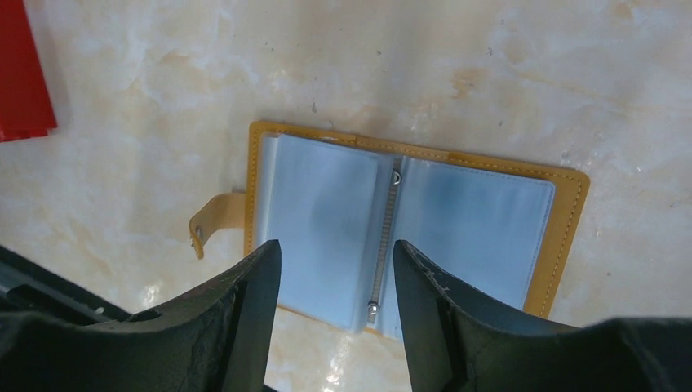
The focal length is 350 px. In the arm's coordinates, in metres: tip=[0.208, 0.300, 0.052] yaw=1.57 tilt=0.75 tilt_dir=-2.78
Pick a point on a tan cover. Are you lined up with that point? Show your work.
Tan cover: at (224, 210)
Where the gripper would land if it went straight down: (355, 230)
Error right in the picture: about -0.074 m
Error up in the picture: about 0.006 m
Picture right, in the arm's axes = (cos(yaw), sin(yaw)) = (cos(1.57), sin(1.57)) = (0.001, 1.000)
Picture up, in the arm's axes = (-sin(yaw), cos(yaw)) = (-1.000, 0.001)
Move = error right * picture right + error up * picture up = -0.074 * (0.001, 1.000) + 0.006 * (-1.000, 0.001) = (-0.006, -0.074) m
New position = tip + move = (0.208, 0.300) + (-0.006, -0.074) = (0.202, 0.226) m
Distance to move = sqrt((-0.006)^2 + (-0.074)^2) = 0.074 m
Lined up (within 0.02 m)? 0.074 >= 0.02, so no
